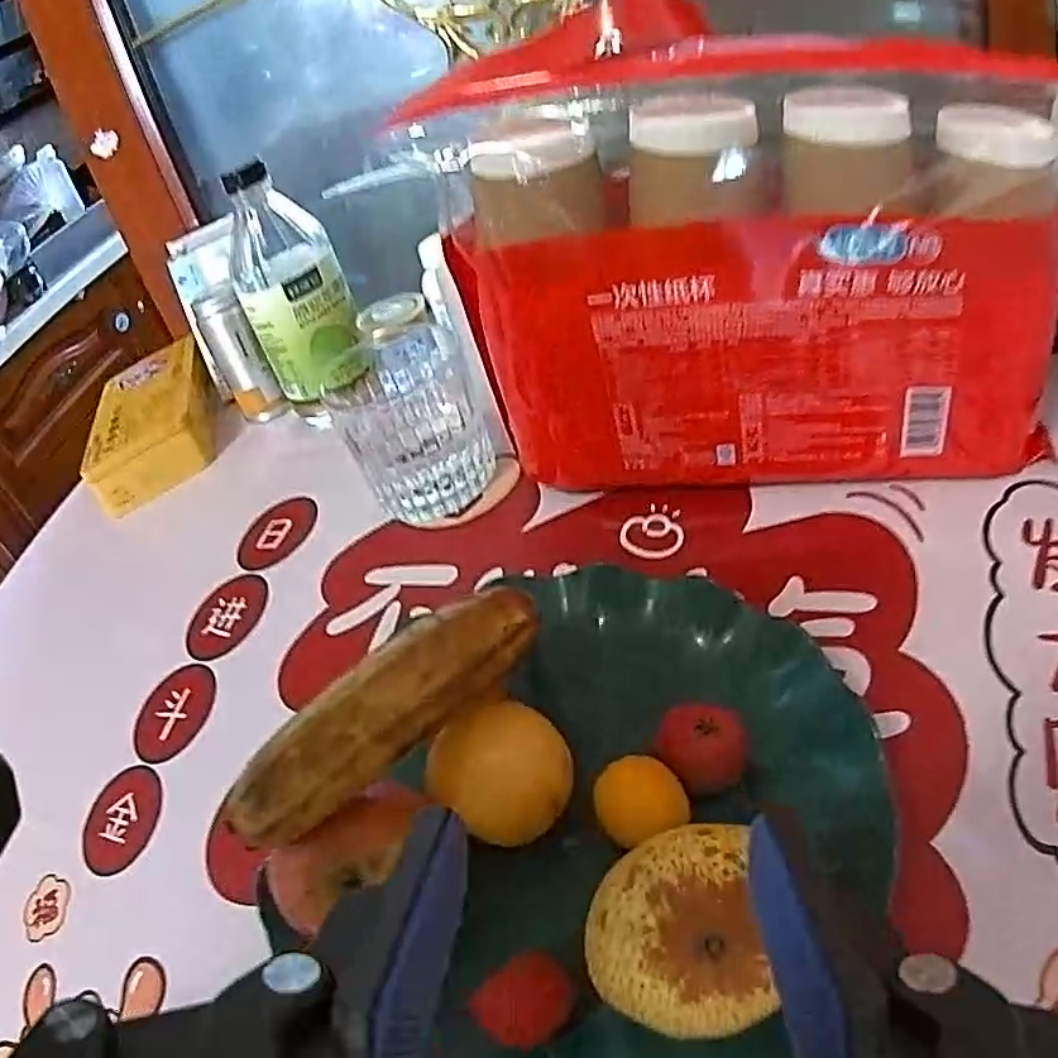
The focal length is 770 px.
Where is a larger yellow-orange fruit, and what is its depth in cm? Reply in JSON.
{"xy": [501, 766], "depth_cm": 26.0}
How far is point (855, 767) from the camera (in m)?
0.263
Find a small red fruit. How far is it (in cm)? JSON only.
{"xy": [704, 743], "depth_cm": 27.4}
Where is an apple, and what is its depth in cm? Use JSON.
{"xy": [353, 851], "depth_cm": 23.8}
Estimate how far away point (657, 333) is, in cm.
32.4
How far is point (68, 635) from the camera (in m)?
0.439
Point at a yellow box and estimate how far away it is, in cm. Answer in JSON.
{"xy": [149, 429], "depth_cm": 49.9}
